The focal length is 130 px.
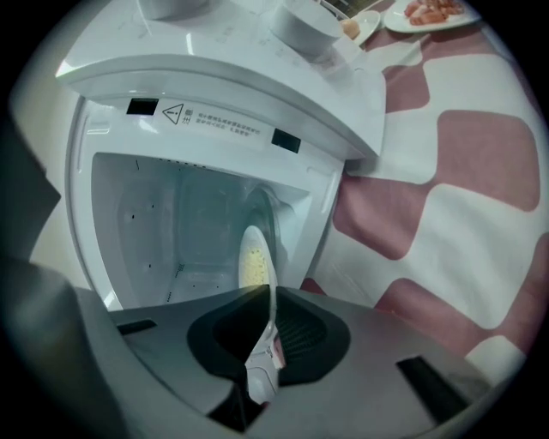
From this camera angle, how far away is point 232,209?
34.6cm

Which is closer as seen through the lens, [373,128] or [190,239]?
[373,128]

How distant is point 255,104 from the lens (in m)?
0.059

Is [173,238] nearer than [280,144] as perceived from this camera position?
No

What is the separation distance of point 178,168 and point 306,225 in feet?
0.945

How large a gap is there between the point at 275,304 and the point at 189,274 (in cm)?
33.2

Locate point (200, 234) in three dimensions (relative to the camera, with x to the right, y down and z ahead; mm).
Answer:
(-202, 38, 333)

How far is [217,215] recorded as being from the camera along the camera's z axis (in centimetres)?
33.6

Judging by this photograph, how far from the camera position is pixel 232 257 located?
0.385 metres

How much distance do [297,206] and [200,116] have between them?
0.358 feet

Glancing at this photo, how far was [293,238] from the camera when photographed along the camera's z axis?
0.424 feet

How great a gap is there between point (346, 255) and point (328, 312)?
7.5 cm

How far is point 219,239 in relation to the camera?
35.7 centimetres

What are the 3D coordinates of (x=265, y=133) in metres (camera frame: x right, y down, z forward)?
(-0.005, -0.060, 0.079)

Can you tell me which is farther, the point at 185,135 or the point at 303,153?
the point at 303,153

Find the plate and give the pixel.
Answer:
(255,257)

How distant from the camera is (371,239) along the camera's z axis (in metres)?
0.098

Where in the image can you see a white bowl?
[306,25]

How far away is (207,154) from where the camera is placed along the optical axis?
2.79 inches
